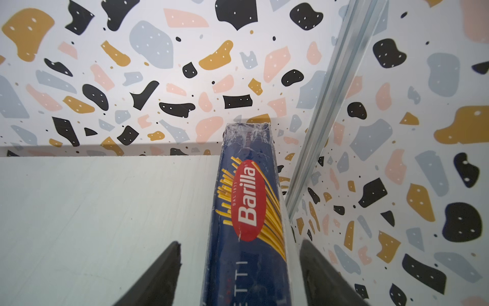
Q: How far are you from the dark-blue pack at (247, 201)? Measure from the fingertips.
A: About 2.3 in.
